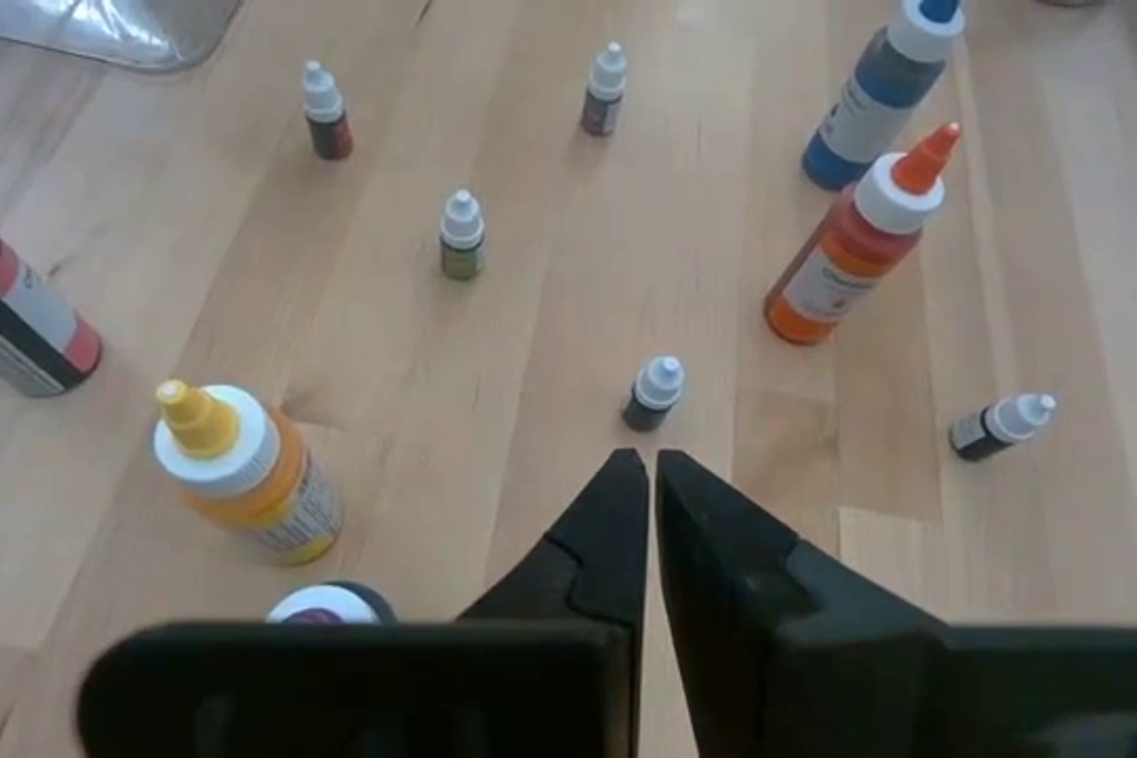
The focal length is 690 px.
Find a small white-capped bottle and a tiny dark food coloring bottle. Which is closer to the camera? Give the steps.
Small white-capped bottle: pixel (603, 102), depth ~ 34.4 cm
Tiny dark food coloring bottle: pixel (1005, 424), depth ~ 28.1 cm
Compare the depths: 28.1 < 34.4
Closer: tiny dark food coloring bottle
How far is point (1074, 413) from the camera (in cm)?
32.4
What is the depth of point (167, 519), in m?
0.251
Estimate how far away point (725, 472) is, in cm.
28.9
